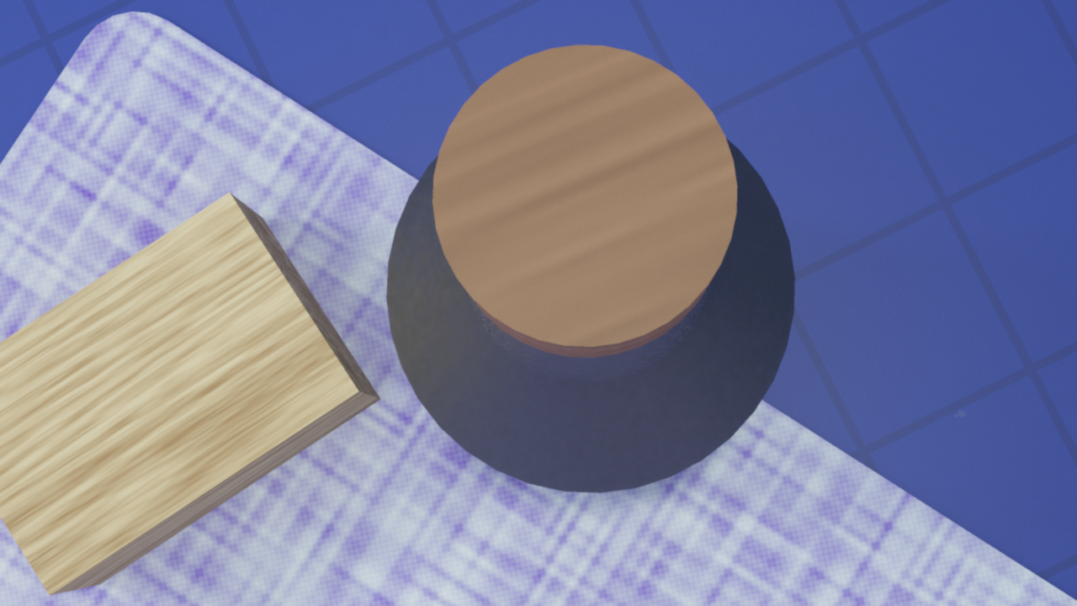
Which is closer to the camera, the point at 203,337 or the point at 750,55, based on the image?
the point at 203,337

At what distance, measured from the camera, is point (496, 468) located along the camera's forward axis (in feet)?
0.913

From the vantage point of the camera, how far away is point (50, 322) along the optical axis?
1.259 feet

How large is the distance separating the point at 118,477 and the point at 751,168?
0.531ft

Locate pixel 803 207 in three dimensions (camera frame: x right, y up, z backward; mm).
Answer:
(58, 21, -421)

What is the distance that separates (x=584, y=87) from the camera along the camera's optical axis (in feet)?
0.621

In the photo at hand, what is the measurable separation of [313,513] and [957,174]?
159 mm

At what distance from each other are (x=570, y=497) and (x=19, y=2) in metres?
0.166

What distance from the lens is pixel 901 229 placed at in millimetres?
420

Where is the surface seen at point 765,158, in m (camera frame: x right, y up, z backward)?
(0.050, 0.032, -0.422)

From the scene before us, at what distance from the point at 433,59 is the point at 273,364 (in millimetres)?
86

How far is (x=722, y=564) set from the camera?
413 millimetres

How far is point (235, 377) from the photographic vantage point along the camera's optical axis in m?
0.382

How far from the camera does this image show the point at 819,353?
0.418 m

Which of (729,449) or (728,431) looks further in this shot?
(729,449)

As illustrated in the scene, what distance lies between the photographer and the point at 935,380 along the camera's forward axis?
417mm

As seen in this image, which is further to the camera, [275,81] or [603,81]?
[275,81]
